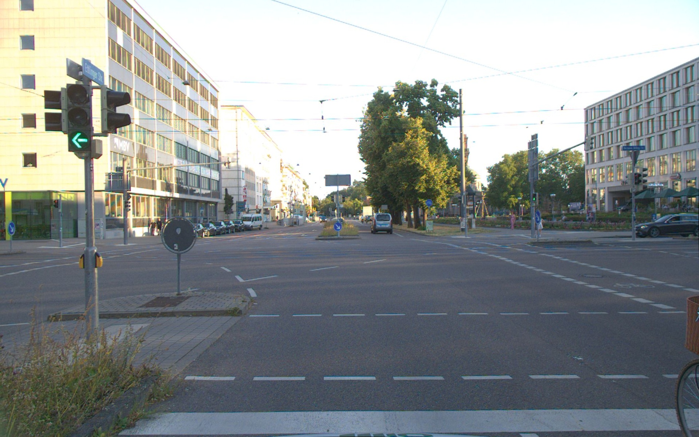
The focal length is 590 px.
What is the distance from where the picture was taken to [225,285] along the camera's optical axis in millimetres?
14091

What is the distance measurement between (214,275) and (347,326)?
342 inches

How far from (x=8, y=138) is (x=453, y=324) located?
2153 inches

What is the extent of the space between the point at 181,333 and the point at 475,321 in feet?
14.2

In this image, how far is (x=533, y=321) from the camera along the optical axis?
9.08 meters

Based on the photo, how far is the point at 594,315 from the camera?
31.4 feet

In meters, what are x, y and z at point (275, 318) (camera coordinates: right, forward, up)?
(-1.28, 9.39, -1.57)

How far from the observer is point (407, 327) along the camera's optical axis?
872 centimetres

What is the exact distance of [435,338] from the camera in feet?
25.7

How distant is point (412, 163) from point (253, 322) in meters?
50.4

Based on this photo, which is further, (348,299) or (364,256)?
(364,256)

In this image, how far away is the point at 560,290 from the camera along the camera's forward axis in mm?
12847

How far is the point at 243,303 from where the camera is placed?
10.3 metres

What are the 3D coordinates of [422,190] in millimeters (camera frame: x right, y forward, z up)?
(6648, 58019, 2278)

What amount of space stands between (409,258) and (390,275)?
4.99 meters

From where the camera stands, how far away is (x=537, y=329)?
8397 mm

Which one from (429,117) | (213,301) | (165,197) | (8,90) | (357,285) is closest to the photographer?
(213,301)

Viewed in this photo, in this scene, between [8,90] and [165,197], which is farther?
[165,197]

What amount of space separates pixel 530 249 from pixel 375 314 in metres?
15.8

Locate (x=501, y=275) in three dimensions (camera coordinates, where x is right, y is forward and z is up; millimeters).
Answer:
(3906, 15646, -1531)

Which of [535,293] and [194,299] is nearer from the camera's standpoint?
[194,299]

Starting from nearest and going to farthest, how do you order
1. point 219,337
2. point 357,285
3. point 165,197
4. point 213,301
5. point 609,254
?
1. point 219,337
2. point 213,301
3. point 357,285
4. point 609,254
5. point 165,197

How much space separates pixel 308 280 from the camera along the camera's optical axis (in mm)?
14797
